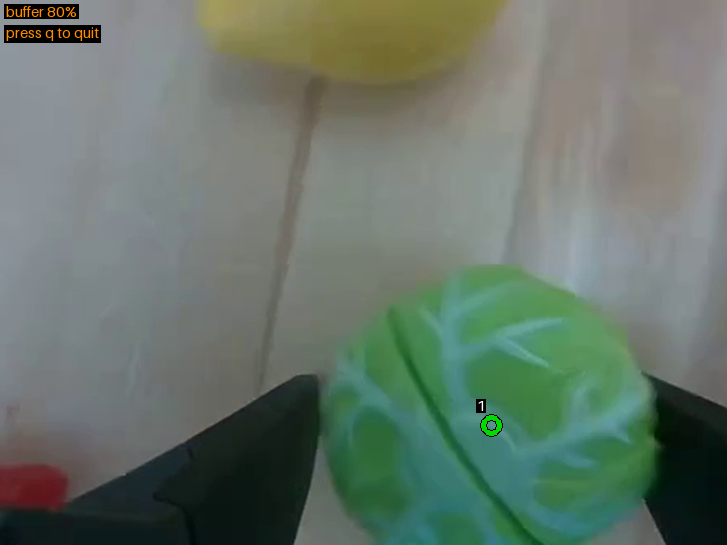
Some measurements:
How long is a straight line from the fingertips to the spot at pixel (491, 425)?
0.037 m
